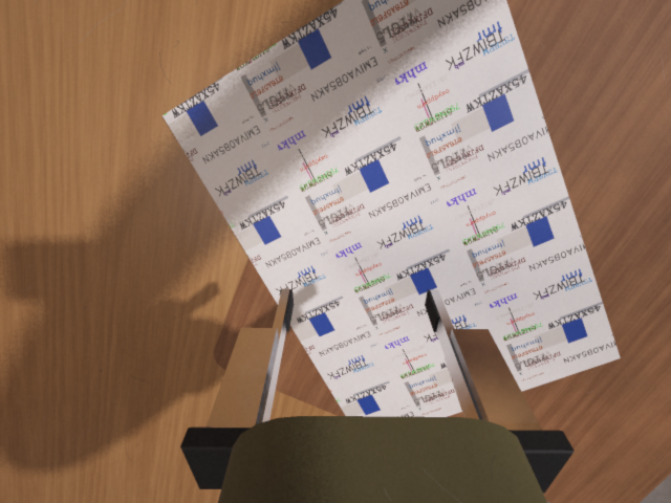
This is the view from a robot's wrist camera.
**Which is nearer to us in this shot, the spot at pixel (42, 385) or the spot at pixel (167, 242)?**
The spot at pixel (167, 242).

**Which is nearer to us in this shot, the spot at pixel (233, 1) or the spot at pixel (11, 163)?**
The spot at pixel (233, 1).

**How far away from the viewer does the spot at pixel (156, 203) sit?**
232 mm.

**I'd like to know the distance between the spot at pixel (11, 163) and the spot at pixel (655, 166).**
424 mm.

